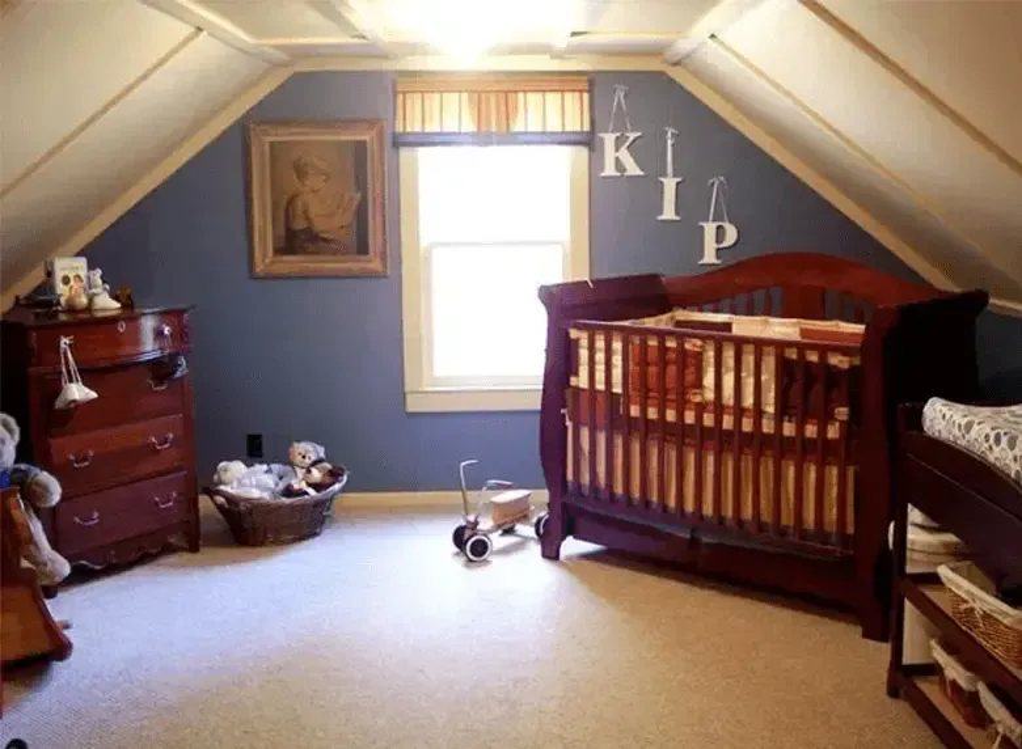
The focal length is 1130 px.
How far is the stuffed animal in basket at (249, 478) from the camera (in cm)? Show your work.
Endpoints: (212, 477), (278, 479)
Physical span ≈ 25.2 cm
Span in pixels = sqrt((278 - 212)^2 + (479 - 477)^2) = 66 px
Distance from the camera = focal length * physical span / span in pixels = 1130 * 25.2 / 66 = 431.5 cm
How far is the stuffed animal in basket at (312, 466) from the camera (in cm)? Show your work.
Endpoints: (308, 441), (308, 496)
Physical span ≈ 21.6 cm
Span in pixels = 496 - 441 = 55 px
Distance from the camera = focal length * physical span / span in pixels = 1130 * 21.6 / 55 = 443.8 cm
